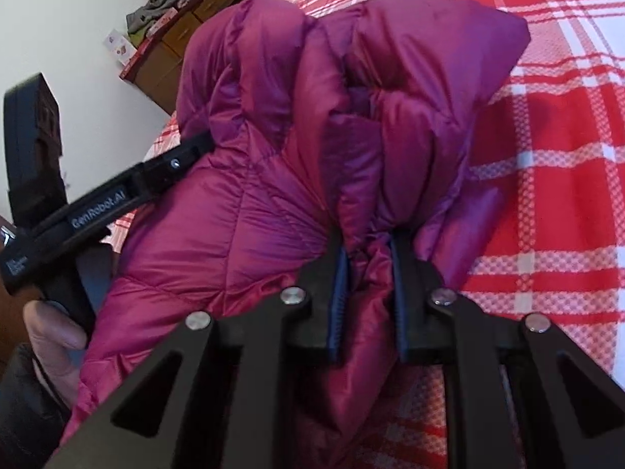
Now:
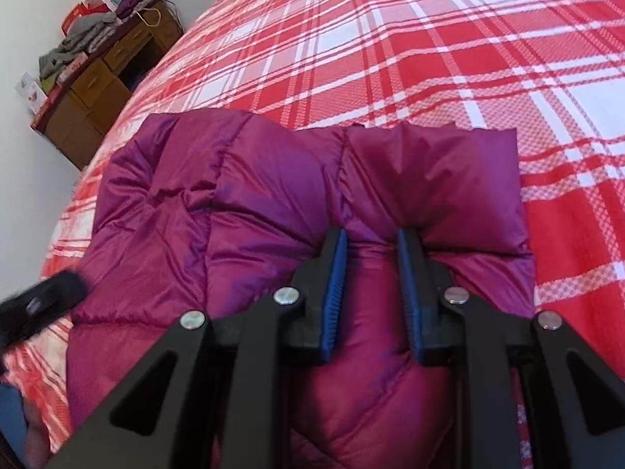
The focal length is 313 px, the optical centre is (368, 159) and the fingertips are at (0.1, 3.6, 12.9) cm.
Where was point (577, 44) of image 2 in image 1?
out of view
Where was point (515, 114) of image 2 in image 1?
[542, 35]
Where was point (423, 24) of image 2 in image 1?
out of view
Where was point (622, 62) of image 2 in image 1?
out of view
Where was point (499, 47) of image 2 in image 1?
out of view
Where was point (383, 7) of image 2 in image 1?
out of view
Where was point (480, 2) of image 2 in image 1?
out of view
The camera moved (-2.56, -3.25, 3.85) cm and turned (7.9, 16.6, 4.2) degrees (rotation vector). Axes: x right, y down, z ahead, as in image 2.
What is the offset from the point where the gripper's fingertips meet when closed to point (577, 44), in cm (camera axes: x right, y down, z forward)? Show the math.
In image 1: out of view, so can't triangulate
Depth ≈ 16.0 cm
Right of the camera ≈ 13.7 cm
Down from the camera ≈ -7.5 cm
From the fingertips = (right, down, depth) − fingertips = (13.7, -7.5, 16.0) − (0.1, 3.6, 12.9) = (13.6, -11.1, 3.1) cm
Would closing now pinch that exact spot? no
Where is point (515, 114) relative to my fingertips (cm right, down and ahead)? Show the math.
In image 1: (542, 35)
Lens distortion: too large to triangulate
Depth ≈ 14.3 cm
Right of the camera ≈ 7.4 cm
Down from the camera ≈ -2.3 cm
From the fingertips = (right, down, depth) − fingertips = (7.4, -2.3, 14.3) − (0.1, 3.6, 12.9) = (7.3, -5.9, 1.4) cm
Would closing now pinch that exact spot? no
